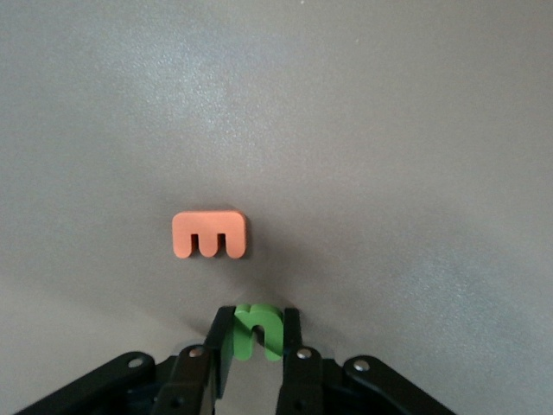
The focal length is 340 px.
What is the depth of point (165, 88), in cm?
14.6
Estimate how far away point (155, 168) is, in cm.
15.0
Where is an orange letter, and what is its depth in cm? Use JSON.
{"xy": [209, 234], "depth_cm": 14.6}
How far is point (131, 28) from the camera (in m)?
0.14
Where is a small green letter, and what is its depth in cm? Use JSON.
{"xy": [260, 328], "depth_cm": 15.7}
